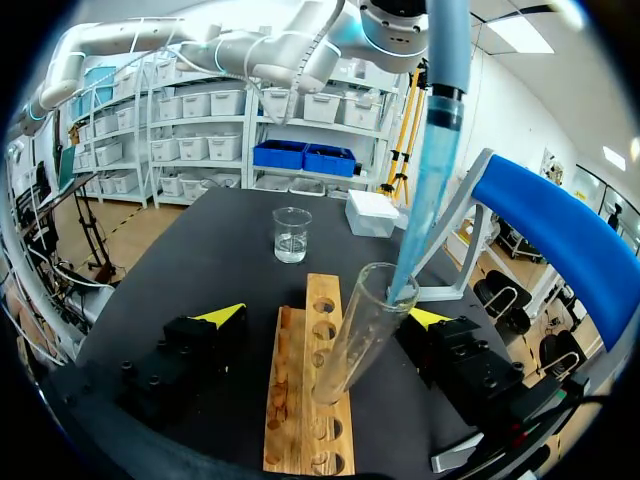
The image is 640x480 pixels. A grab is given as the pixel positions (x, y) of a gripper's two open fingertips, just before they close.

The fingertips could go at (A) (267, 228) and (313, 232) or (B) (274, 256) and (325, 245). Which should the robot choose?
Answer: A

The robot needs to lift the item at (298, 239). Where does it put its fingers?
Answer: [[266, 229], [315, 233]]

